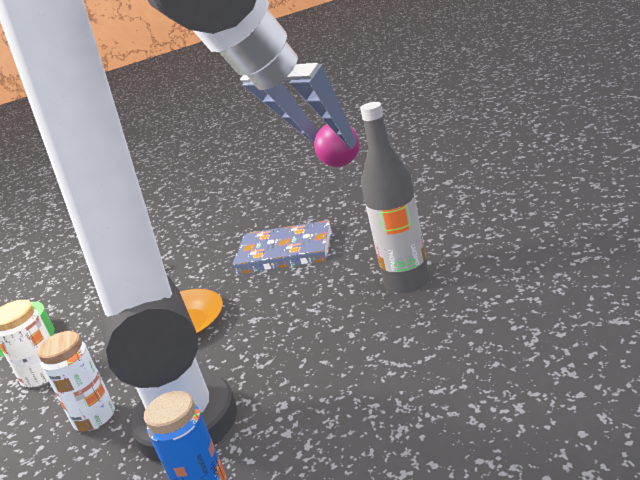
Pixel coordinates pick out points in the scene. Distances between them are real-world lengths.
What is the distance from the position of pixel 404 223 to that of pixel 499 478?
42.0 centimetres

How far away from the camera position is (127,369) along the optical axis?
33.12 inches

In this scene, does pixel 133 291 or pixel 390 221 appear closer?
pixel 133 291

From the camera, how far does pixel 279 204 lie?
5.070 ft

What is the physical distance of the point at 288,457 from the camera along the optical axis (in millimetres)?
872

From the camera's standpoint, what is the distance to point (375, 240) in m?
1.110

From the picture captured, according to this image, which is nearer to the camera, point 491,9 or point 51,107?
point 51,107

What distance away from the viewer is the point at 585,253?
110.9cm

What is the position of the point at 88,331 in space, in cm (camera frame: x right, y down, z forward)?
(-40.9, 16.2, 125.5)

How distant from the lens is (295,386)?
0.989 m

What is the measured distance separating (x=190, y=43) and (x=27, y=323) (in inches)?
102.45

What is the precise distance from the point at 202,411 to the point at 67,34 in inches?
19.45

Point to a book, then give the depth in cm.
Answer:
(283,247), 131.6 cm

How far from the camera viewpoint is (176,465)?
78.2cm

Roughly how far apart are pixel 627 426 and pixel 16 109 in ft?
9.591

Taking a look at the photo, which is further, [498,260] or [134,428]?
[498,260]

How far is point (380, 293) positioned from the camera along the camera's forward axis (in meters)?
1.145

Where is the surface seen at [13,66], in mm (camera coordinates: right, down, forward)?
(-1385, -784, 3212)
